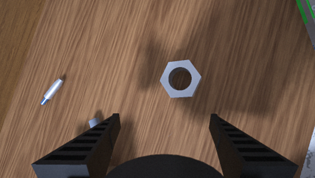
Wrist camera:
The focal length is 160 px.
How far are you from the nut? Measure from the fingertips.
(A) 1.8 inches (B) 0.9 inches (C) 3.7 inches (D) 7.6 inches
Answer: A
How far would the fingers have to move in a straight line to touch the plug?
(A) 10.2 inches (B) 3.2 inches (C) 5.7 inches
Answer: C
